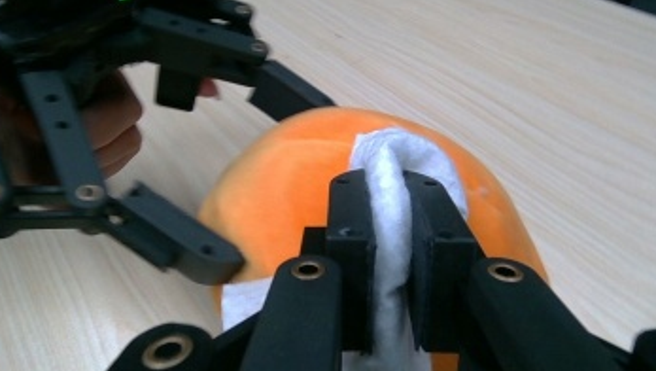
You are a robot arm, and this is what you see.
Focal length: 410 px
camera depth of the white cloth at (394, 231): 86 mm
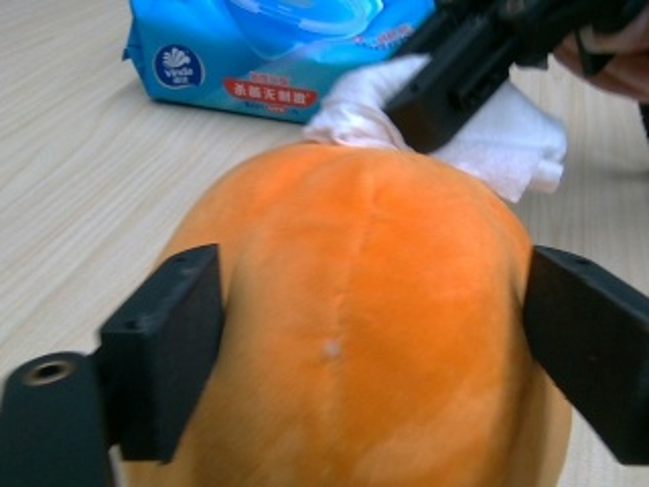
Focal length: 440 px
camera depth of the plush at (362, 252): 90 mm
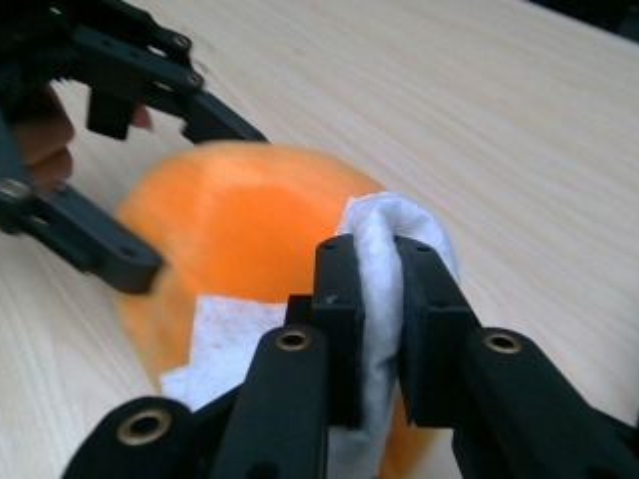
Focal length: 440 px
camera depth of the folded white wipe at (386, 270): 90 mm
